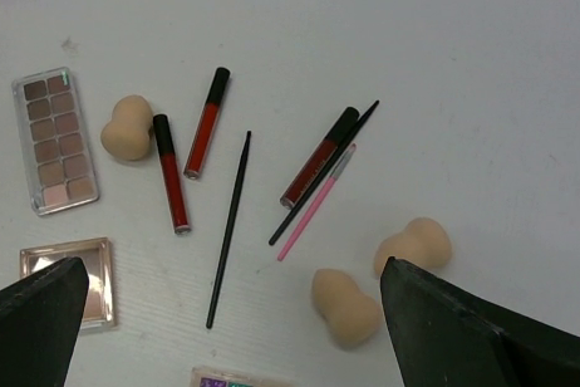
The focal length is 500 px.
Query: If a vertical crop line were drawn between the black brush @ x=230, y=229 and the long neutral palette @ x=57, y=142, which side, left or right, should you keep to retain the long neutral palette @ x=57, y=142?
Result: left
Query: In a sideways sweep starting at the far left edge of the camera view, does the gripper line up with the long neutral palette @ x=57, y=142 before or after its current spot?
Result: before
